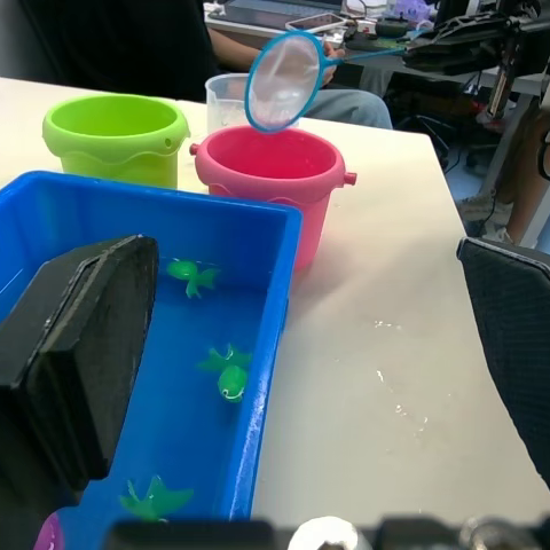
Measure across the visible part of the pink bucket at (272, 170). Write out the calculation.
Physical size: about 10.8 cm
Edge pixels: (224, 128), (325, 216)
Size in the image = sqrt((325 - 224)^2 + (216 - 128)^2) = 134 px
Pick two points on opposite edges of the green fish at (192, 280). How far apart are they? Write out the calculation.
Physical size: about 3.4 cm
Edge pixels: (167, 273), (214, 286)
Size in the image = sqrt((214 - 167)^2 + (286 - 273)^2) = 49 px
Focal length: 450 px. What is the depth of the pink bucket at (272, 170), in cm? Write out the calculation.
Depth = focal length * physical size / size in the image = 450 * 10.8 / 134 = 36.3 cm
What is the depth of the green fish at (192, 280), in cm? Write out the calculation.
Depth = focal length * physical size / size in the image = 450 * 3.4 / 49 = 31.2 cm
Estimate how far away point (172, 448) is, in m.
0.215
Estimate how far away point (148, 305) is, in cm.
9.2
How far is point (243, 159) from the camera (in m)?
0.373
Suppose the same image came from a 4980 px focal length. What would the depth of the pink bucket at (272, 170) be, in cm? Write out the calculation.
Depth = focal length * physical size / size in the image = 4980 * 10.8 / 134 = 401.4 cm
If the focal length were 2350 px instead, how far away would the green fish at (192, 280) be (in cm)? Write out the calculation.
Depth = focal length * physical size / size in the image = 2350 * 3.4 / 49 = 163.1 cm
